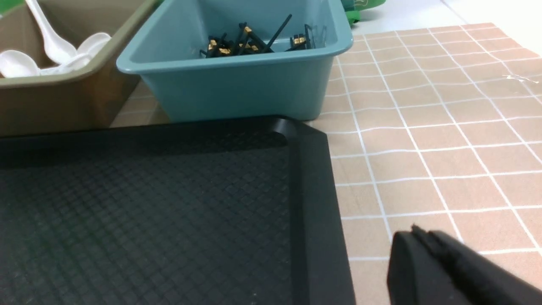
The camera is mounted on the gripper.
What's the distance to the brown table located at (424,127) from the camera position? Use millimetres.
404
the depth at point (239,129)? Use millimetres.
413
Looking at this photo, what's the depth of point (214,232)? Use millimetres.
313
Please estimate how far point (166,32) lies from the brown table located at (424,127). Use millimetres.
326
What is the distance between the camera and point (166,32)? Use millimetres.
479
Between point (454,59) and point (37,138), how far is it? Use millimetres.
521
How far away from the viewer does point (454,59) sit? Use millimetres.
517
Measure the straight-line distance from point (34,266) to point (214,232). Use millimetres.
143
